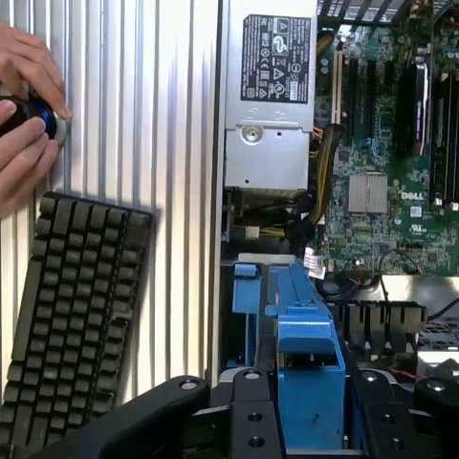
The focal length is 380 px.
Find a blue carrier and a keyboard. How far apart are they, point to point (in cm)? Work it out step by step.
Blue carrier: at (309, 367), depth ≈ 11.5 cm
Keyboard: at (64, 316), depth ≈ 42.1 cm
Difference across the image ≈ 25.2 cm
Depth difference = 42.1 - 11.5 = 30.6 cm
Total distance = √(difference across the image² + depth difference²) = √(25.2² + 30.6²) = 39.6 cm
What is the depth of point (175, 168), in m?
0.452
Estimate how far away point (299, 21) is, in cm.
28.0
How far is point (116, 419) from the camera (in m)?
0.085
